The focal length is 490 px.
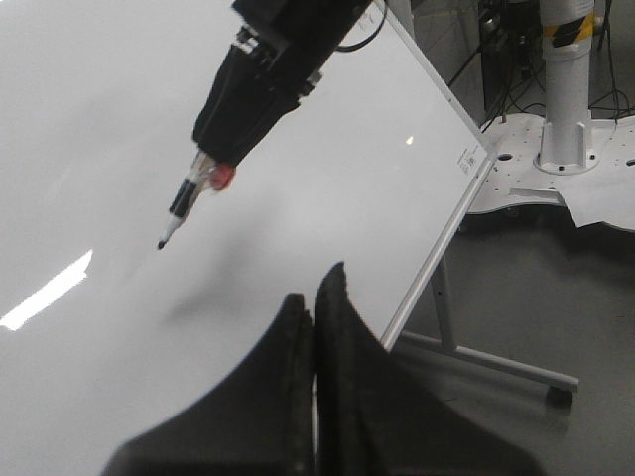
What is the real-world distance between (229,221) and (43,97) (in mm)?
188

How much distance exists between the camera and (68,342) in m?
0.373

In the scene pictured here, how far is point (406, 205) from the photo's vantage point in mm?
590

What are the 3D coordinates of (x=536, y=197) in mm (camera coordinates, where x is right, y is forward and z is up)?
(738, 1658, 61)

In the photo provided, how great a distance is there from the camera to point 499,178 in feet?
5.856

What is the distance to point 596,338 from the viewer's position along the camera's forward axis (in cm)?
132.1

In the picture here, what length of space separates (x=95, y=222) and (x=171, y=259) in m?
0.070

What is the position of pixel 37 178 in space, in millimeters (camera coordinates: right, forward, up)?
(-225, 392, 30)

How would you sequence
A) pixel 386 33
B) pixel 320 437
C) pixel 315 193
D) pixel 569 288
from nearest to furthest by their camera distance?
pixel 320 437, pixel 315 193, pixel 386 33, pixel 569 288

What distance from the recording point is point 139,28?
47.9 centimetres

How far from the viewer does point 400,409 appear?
0.072 m

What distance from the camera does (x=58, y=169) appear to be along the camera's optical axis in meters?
0.402

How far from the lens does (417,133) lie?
2.096 ft

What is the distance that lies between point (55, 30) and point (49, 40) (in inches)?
0.49

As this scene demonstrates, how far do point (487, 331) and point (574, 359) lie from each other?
230mm

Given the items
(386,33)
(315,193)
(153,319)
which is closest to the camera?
(153,319)

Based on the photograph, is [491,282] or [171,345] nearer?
[171,345]

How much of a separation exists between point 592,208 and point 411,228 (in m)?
1.166

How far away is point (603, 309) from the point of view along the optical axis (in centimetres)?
139.2

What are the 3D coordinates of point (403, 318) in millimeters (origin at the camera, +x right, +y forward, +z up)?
(96, 550, -116)

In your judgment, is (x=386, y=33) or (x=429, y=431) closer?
(x=429, y=431)

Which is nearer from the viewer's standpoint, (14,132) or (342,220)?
(14,132)

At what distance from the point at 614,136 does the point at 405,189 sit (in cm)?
154.7
